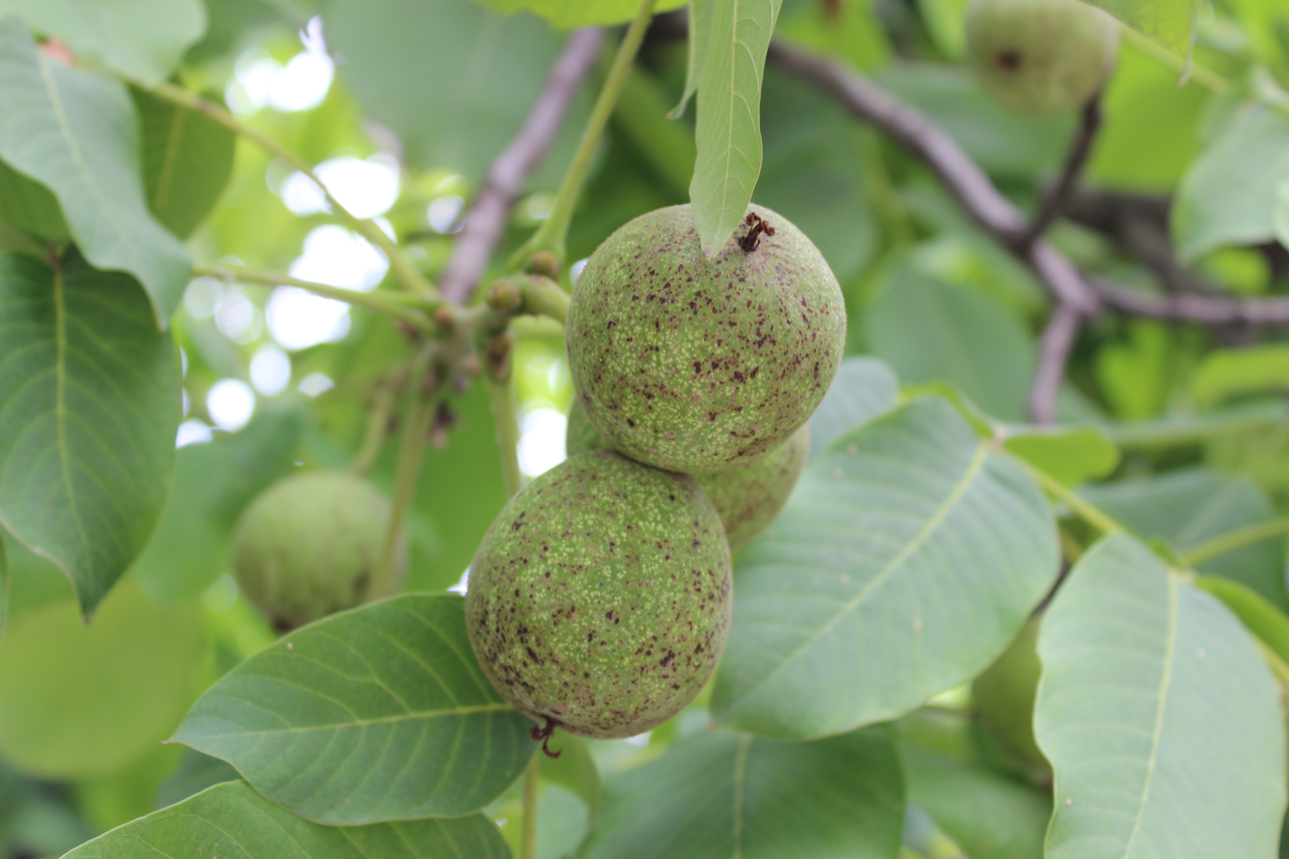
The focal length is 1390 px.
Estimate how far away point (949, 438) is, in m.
0.313
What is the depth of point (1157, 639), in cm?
27.8
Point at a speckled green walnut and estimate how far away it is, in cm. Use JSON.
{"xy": [602, 595], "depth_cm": 21.9}
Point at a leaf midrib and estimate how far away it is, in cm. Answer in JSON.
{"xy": [360, 721], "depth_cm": 24.2}
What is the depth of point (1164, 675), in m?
0.270
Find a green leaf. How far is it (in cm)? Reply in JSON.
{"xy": [368, 717], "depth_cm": 24.3}
